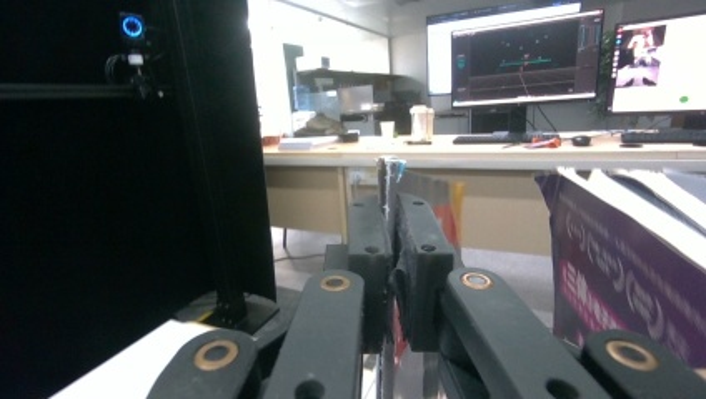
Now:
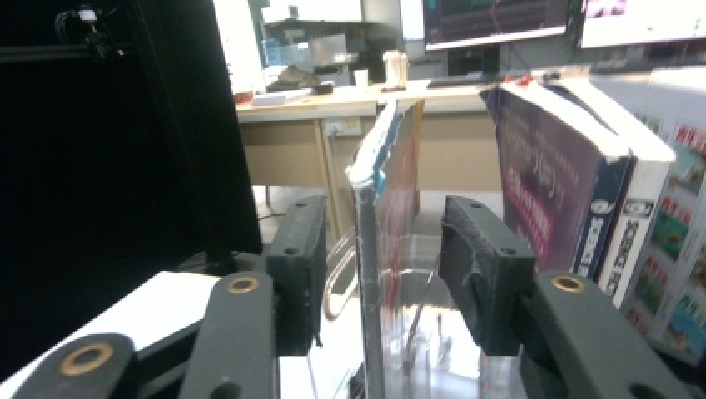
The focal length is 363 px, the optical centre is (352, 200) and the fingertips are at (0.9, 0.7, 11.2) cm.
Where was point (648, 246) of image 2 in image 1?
out of view
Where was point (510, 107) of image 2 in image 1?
[572, 198]
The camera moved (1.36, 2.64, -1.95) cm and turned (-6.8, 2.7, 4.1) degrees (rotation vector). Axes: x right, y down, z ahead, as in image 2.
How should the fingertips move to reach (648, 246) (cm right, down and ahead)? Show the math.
Match in image 1: out of view, so can't triangulate
Depth: about 20.0 cm
Right of the camera: about 16.5 cm
Down from the camera: about 2.6 cm
From the fingertips = (right, down, depth) - fingertips = (16.5, 2.6, 20.0) - (0.9, 0.7, 11.2) = (15.6, 1.9, 8.8) cm
Between the fingers? no
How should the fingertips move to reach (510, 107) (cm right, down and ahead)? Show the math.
Match in image 1: (572, 198)
Lens distortion: small
Without the rotation = (572, 198) rotated by (6.8, -2.7, -4.1) degrees = (549, 140)
Disparity in x = 549 - 510 = 39 px
Pixels from centre = 549 - 352 = 197 px
Depth = (focal length * move right - pixels from centre * move ahead) / disparity = (363 * 1.36 - 197 * (-1.95)) / 39 = (493.68 - (-384.15)) / 39 = 877.83 / 39 = 22.5 cm
Right of the camera = (x - centre x) * depth / focal length = (510 - 352) * 22.5 / 363 = 9.8 cm
Down from the camera = (y - centre y) * depth / focal length = (107 - 200) * 22.5 / 363 = -5.8 cm
From the fingertips = (right, down, depth) - fingertips = (9.8, -5.8, 22.5) - (0.9, 0.7, 11.2) = (8.9, -6.5, 11.3) cm
Between the fingers? no
